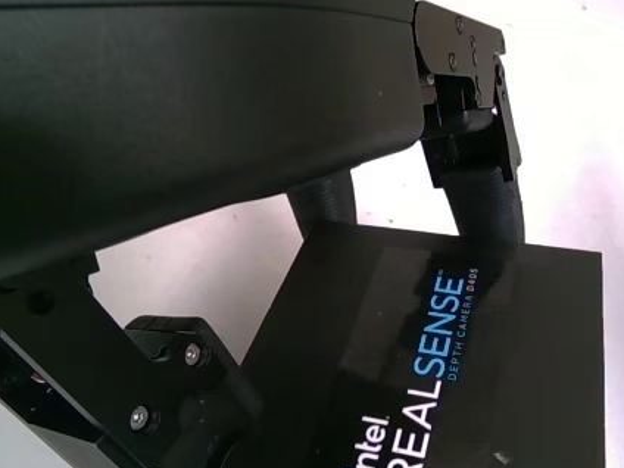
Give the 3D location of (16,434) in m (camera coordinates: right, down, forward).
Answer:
(-0.100, 0.069, 0.202)

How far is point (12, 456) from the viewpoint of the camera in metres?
0.198

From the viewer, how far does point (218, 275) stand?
0.268 m

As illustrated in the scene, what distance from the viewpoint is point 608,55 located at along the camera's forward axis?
1.683 feet

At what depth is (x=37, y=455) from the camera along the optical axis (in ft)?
0.655

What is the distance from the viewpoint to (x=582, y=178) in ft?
1.253

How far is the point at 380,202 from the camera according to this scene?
319 mm

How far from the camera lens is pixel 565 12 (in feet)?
1.808

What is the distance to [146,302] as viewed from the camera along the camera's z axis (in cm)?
25.1

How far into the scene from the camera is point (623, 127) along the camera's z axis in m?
0.439
